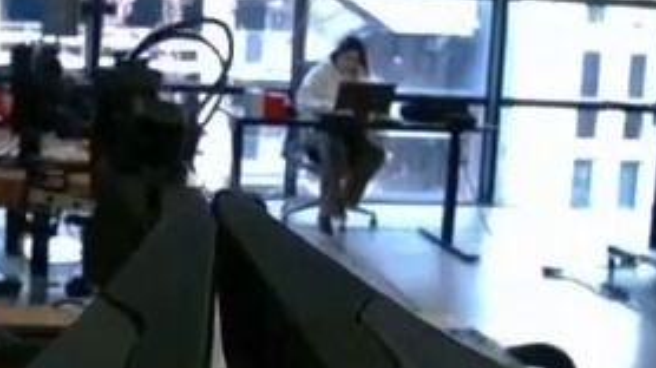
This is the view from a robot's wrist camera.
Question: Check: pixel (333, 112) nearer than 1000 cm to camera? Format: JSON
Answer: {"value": true}

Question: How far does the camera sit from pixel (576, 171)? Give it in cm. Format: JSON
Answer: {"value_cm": 525.7}

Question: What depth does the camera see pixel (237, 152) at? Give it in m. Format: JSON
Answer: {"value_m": 4.585}

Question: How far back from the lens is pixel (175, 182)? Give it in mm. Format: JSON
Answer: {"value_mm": 560}

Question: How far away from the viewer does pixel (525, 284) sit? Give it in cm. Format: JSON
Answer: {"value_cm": 404.6}

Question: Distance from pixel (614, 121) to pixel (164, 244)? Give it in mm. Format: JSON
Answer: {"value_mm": 5432}

